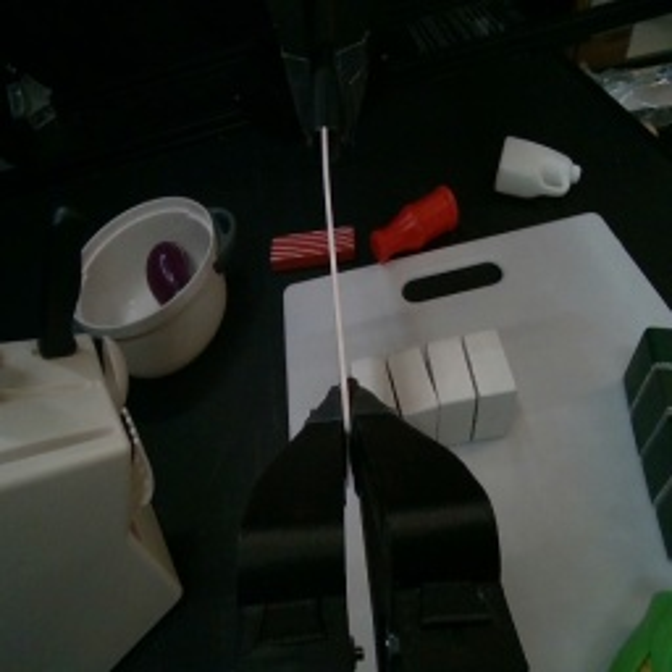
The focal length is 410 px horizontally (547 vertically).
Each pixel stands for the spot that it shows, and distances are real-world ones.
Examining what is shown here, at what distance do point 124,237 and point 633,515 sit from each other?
1.451 ft

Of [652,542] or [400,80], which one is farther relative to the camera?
[400,80]

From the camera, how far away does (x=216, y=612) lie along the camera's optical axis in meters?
0.262

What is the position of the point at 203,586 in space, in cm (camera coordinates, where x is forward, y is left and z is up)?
(27.2, 8.9, -12.4)

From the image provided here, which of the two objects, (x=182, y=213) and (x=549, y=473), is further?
(x=182, y=213)

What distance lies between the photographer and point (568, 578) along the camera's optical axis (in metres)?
0.240

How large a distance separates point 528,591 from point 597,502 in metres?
0.066

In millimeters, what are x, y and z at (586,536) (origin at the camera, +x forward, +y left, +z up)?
(250, -153, -91)

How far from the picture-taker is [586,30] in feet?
1.927

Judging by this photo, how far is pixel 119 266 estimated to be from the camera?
39.5 cm

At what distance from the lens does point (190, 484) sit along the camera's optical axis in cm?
31.2

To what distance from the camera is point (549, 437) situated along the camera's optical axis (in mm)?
287

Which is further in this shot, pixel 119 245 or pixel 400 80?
pixel 400 80

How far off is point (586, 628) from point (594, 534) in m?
0.044

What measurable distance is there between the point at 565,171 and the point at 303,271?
0.898ft

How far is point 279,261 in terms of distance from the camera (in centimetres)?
41.3

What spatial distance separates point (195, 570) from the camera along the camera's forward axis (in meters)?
0.278

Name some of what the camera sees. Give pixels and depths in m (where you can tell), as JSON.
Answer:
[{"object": "cutting board", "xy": [539, 292]}, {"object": "white bowl", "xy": [156, 271], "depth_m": 0.364}]
